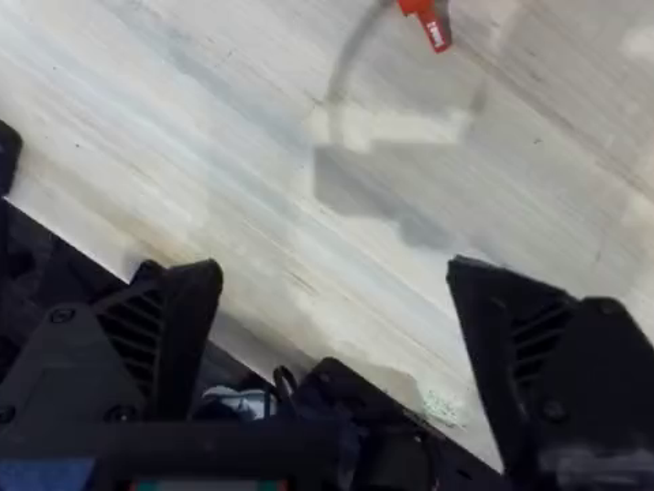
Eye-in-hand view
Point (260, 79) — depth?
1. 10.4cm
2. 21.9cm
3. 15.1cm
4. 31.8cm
4
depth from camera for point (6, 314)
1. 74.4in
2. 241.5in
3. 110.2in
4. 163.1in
1
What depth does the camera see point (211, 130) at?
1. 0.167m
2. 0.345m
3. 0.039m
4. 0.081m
2
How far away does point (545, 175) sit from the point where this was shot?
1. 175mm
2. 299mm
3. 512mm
2
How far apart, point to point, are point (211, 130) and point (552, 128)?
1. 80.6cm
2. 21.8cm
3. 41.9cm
2
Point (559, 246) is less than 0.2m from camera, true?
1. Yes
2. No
2
